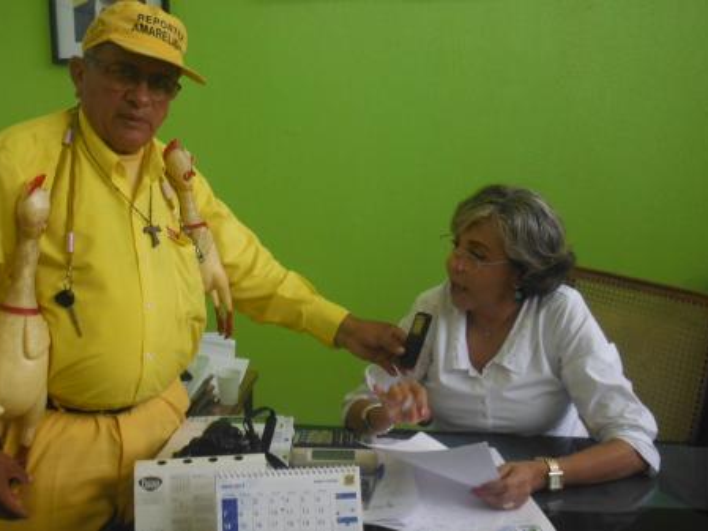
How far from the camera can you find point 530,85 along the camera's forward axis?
8.27 feet

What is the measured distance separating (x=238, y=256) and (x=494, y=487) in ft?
2.23

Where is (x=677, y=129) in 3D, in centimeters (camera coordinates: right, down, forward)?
(108, -45, 251)

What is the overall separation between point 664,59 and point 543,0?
1.44 ft

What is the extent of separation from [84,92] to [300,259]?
1.58m

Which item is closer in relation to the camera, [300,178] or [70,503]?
[70,503]

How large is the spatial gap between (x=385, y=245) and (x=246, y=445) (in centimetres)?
157

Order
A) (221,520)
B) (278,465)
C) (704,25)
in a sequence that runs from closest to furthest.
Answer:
(221,520), (278,465), (704,25)

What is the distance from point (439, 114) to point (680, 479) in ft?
5.02

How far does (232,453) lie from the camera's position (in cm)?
114

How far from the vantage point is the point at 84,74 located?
1193 mm

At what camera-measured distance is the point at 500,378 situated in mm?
1664

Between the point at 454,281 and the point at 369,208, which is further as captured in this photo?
the point at 369,208

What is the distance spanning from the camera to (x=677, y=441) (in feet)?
5.65

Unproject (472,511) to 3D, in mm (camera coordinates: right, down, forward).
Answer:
(192, 401, 1201)

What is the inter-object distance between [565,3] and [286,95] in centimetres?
99

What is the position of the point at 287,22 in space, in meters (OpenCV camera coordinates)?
(-0.23, -0.86, 2.56)

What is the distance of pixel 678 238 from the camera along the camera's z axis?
256 cm

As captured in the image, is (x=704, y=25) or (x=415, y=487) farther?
(x=704, y=25)

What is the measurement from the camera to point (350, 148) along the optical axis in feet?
8.61

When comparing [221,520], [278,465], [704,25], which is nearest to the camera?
[221,520]

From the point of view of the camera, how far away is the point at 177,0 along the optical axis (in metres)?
2.57

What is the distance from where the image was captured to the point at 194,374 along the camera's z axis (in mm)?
2134
